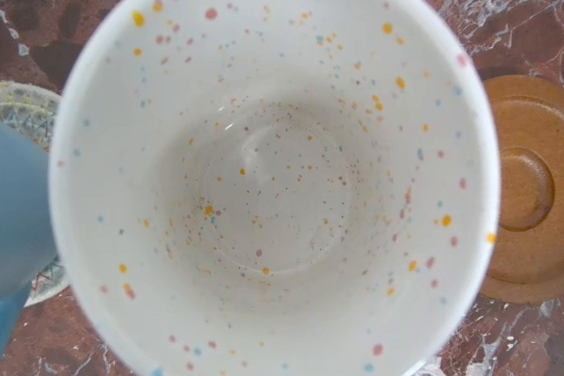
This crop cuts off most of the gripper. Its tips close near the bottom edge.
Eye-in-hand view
[request] Am I, at my fingertips, closer than 15cm to the speckled mug at pixel column 276, row 153?
[reply] yes
